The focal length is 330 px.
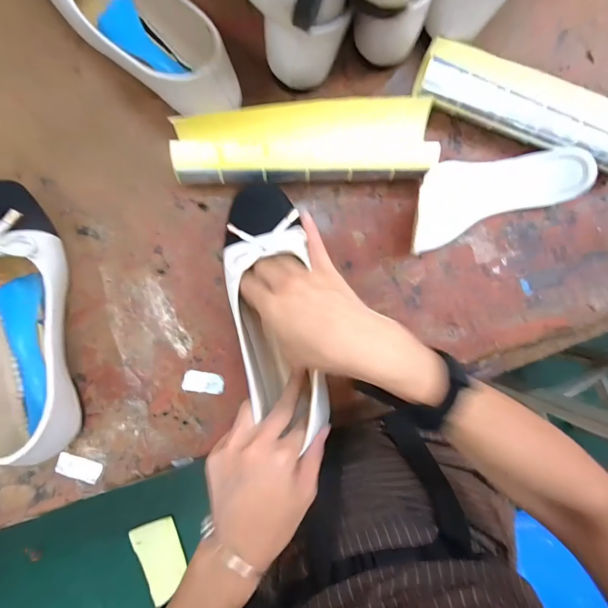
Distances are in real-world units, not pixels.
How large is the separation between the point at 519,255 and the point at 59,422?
1.582ft

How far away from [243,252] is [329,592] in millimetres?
308

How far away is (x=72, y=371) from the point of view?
33.5 cm

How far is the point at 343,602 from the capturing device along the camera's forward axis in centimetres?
27.9

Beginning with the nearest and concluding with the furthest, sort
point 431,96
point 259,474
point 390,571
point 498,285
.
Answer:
point 259,474
point 390,571
point 431,96
point 498,285

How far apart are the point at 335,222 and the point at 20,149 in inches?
12.59

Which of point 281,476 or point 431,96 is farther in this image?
point 431,96

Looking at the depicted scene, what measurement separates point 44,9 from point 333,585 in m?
0.596

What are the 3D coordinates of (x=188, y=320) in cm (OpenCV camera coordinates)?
(-11.7, 1.6, 34.1)

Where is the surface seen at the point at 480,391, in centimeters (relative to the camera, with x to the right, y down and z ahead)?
(12.7, 6.3, 23.7)

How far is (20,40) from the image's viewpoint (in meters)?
0.323

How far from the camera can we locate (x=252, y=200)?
0.318 m

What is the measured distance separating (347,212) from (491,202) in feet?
0.497

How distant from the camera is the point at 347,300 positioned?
258 millimetres

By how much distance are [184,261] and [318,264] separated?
0.470 feet

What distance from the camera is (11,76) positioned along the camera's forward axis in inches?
12.75

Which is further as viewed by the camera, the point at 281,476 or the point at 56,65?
the point at 56,65

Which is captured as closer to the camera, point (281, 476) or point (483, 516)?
point (281, 476)

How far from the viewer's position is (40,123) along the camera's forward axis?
0.329 meters

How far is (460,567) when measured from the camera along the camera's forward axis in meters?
0.283

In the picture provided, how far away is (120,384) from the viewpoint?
0.340 m

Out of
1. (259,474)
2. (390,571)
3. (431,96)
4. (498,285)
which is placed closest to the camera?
(259,474)

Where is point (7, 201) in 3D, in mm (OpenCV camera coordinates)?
(-260, -91, 294)
